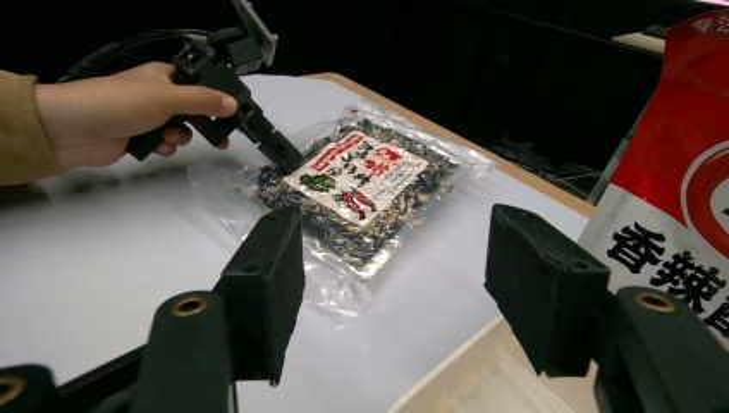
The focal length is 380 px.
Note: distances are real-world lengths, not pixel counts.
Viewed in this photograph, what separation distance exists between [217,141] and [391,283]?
20.2 cm

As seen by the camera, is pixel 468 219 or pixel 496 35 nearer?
pixel 468 219

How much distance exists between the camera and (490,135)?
2.045 m

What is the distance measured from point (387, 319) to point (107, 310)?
0.617 ft

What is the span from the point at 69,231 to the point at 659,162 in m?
0.410

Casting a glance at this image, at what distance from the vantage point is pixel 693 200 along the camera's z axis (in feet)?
0.638

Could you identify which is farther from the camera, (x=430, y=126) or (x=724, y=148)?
(x=430, y=126)

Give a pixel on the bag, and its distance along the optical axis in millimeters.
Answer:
(361,184), 368 millimeters

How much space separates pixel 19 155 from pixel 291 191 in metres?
0.200

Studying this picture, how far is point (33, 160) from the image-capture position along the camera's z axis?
0.903 ft

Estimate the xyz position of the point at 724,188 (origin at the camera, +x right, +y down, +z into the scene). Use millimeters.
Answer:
(176, -9, 181)

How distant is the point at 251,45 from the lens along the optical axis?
1.103ft

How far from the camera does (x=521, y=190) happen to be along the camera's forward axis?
445 millimetres

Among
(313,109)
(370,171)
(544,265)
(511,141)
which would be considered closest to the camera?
(544,265)

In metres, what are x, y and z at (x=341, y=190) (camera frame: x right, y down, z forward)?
(-0.022, -0.016, 0.361)

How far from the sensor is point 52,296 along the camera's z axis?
0.247 meters

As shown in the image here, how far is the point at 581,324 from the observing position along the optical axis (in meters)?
0.072

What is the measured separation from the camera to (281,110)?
1.737ft
